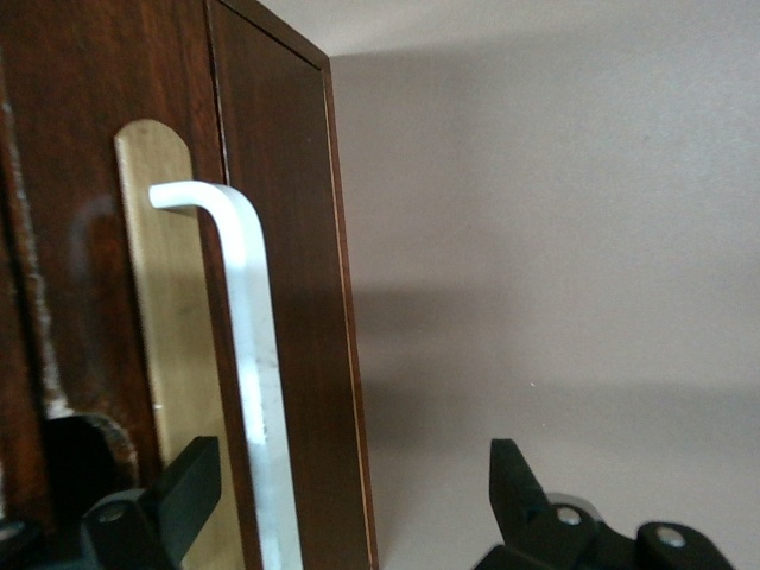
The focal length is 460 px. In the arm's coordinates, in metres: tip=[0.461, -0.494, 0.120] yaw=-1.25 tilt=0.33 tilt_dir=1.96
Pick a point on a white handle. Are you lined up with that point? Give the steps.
White handle: at (235, 219)
Where the gripper would land: (435, 367)
Offset right in the picture: about -0.024 m
Offset up in the picture: about 0.087 m
Picture right, in the arm's axes = (cos(yaw), sin(yaw)) = (cos(-1.25), sin(-1.25)) = (0.315, -0.949)
Picture up, in the arm's axes = (-sin(yaw), cos(yaw)) = (0.949, 0.315)
Move = offset right * picture right + offset up * picture up = -0.024 * (0.315, -0.949) + 0.087 * (0.949, 0.315) = (0.075, 0.050) m
Goal = tip + move = (0.461, -0.494) + (0.075, 0.050) = (0.536, -0.444) m
Length of the move = sqrt(0.075^2 + 0.050^2) = 0.090 m
Lined up (within 0.02 m)? 0.090 >= 0.02, so no
